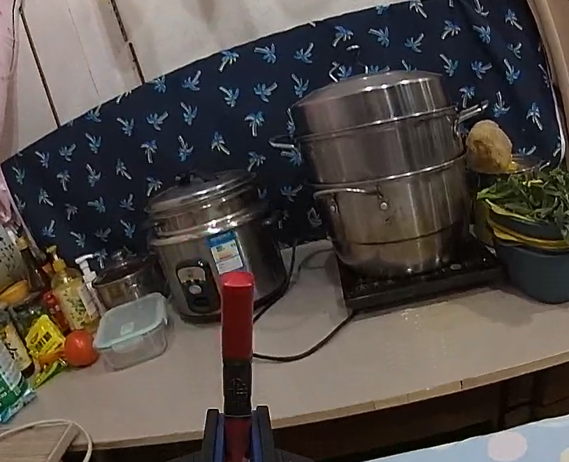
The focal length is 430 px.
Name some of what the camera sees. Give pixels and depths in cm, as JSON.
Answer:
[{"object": "red chopstick", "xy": [237, 337], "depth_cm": 9.4}]

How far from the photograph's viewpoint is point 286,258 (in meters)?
1.070

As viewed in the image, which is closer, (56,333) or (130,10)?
(56,333)

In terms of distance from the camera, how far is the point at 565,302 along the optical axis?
581 mm

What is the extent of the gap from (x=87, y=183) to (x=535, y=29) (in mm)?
1216

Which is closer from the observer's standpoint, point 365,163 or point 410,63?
point 365,163

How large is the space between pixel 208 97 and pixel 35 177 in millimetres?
540

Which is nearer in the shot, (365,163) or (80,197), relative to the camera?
(365,163)

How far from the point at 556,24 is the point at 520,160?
1.146 feet

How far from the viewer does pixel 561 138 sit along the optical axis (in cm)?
84.5

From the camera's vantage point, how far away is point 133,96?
993 mm

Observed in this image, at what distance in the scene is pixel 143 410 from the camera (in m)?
0.603

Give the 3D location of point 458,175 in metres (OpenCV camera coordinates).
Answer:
(0.289, -0.101, 0.684)

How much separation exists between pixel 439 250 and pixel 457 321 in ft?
0.427

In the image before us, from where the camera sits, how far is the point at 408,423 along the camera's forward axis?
24.18 inches

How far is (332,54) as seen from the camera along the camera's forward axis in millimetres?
952

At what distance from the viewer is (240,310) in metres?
0.092

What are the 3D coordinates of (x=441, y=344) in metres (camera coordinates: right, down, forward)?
(0.228, 0.154, 0.578)
